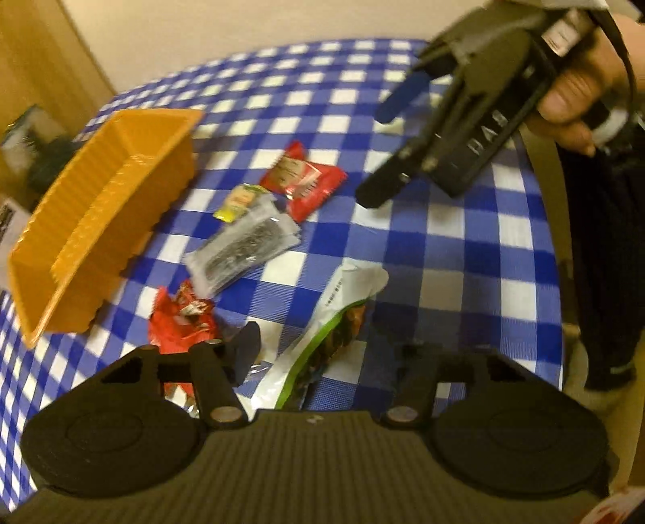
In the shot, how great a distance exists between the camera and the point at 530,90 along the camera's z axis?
8.3 centimetres

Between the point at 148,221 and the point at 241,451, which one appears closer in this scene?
the point at 241,451

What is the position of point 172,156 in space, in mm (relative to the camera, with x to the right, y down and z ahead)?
(-131, -91, 246)

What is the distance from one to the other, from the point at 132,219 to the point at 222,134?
6.04 inches

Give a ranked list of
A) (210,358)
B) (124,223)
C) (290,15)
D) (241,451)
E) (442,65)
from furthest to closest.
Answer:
(290,15) → (124,223) → (442,65) → (210,358) → (241,451)

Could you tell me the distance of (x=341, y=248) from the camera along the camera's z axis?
0.712 ft

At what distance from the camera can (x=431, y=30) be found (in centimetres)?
34.9

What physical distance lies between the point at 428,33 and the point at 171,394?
0.562 m

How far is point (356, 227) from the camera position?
0.222 meters

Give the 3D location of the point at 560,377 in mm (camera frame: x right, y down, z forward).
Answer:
(158, 79, 133)

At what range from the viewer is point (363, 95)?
30.8 centimetres

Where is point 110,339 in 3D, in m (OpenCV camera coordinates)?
(-0.189, 0.078, 0.224)

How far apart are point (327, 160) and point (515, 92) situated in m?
0.194

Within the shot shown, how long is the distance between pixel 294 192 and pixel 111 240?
16.9cm

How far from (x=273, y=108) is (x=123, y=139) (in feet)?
0.721

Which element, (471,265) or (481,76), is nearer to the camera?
(481,76)

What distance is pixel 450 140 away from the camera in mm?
101

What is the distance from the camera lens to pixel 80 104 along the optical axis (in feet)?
1.572

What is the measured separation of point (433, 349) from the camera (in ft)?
0.294

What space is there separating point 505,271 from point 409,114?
188 millimetres

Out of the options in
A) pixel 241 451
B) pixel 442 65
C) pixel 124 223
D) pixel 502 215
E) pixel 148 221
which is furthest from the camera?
pixel 148 221

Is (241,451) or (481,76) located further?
(481,76)

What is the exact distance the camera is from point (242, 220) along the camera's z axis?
0.725ft
